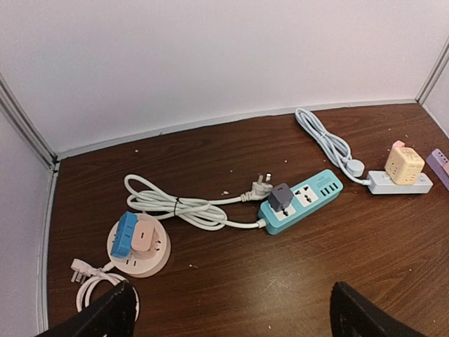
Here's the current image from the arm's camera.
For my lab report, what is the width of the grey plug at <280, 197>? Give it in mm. It's about 42 millimetres across.
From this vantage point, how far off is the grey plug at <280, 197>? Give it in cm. It's roughly 34.3 centimetres from the lens.
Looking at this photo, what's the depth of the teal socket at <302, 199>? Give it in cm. It's roughly 37.9 centimetres from the lens.
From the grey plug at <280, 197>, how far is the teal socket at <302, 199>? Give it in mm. 58 millimetres
